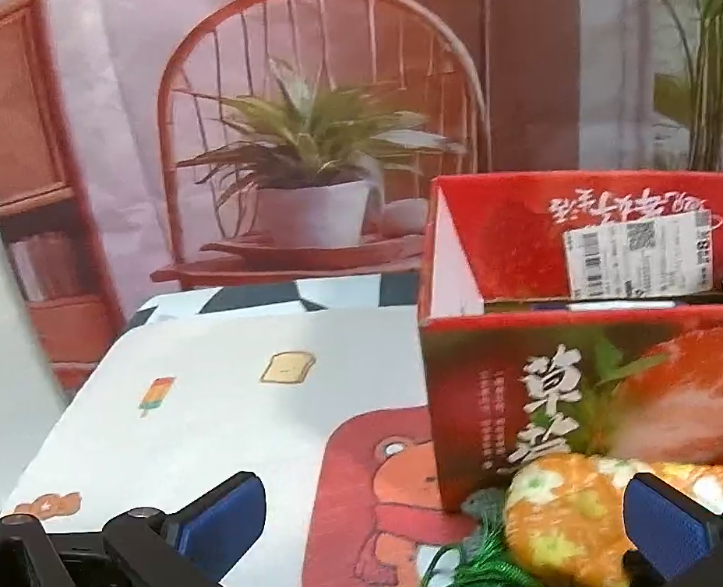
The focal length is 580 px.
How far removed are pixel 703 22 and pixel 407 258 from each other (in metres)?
0.477

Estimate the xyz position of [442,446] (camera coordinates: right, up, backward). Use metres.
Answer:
(0.040, -0.078, -0.288)

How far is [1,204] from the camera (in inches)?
29.89

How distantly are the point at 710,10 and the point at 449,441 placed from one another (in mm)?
597

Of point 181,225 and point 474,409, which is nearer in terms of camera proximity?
point 474,409

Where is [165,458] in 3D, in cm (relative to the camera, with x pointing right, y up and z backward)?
(-14.4, -11.5, -39.2)

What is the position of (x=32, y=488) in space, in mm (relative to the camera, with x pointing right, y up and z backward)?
(-258, -140, -378)

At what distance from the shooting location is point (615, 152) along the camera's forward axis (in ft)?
2.108

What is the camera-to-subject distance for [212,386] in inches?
18.37

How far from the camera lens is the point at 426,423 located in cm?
38.9

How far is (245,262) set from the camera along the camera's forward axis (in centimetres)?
77.2

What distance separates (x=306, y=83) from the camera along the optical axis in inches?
25.60

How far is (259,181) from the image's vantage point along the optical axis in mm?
714

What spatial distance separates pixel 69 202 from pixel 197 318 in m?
0.335

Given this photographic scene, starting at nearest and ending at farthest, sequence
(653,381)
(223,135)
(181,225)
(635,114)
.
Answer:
(653,381)
(635,114)
(223,135)
(181,225)

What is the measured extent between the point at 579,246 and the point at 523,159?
0.812 ft

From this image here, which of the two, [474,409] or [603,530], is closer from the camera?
[603,530]

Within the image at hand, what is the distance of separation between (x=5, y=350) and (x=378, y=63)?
0.846 m

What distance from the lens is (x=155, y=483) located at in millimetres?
369

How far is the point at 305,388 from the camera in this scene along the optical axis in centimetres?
44.6

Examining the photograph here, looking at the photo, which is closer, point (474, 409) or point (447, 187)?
point (474, 409)

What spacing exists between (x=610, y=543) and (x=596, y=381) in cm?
7.8

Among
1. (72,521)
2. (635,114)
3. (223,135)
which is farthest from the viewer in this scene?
(223,135)
